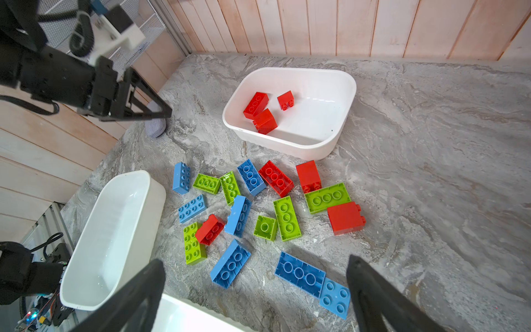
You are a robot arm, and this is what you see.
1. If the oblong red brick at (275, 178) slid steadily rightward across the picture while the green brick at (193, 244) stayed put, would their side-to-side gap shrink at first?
no
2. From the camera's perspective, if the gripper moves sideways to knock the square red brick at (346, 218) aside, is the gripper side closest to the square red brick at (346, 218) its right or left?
right
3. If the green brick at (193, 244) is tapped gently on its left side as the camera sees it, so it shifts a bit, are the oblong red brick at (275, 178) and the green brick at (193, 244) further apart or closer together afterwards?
closer together
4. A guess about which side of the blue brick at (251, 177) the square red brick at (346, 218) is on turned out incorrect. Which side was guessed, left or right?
left
